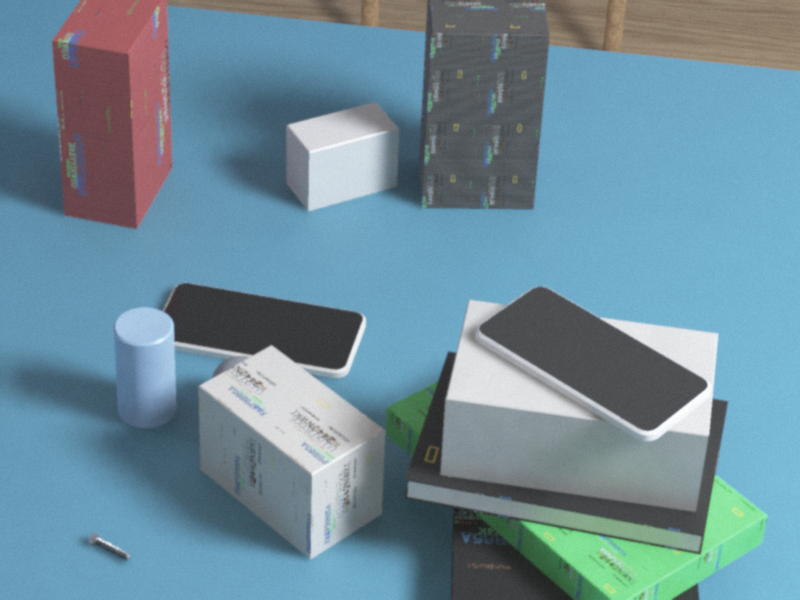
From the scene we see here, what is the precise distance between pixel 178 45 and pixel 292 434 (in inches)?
24.11

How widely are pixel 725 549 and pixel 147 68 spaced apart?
1.960ft

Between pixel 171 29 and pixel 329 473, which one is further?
pixel 171 29

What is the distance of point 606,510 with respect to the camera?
1451 millimetres

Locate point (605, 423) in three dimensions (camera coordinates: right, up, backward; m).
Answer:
(0.131, -0.079, -1.418)

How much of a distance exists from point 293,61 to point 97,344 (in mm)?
416

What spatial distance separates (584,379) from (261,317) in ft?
1.127

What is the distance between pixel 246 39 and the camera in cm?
200.7

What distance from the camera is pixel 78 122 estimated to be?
173.1 centimetres

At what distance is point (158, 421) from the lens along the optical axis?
5.252 feet

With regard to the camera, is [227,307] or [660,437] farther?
[227,307]

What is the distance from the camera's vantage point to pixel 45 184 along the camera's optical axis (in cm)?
182.6

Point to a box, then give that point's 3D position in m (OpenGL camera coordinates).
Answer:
(342, 156), at (-0.046, 0.115, -1.793)

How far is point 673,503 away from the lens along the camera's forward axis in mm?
1451

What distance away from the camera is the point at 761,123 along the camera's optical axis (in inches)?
76.13

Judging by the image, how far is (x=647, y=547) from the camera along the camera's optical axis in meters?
1.451

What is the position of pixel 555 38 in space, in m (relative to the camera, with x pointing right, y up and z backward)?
(0.248, 0.417, -3.552)
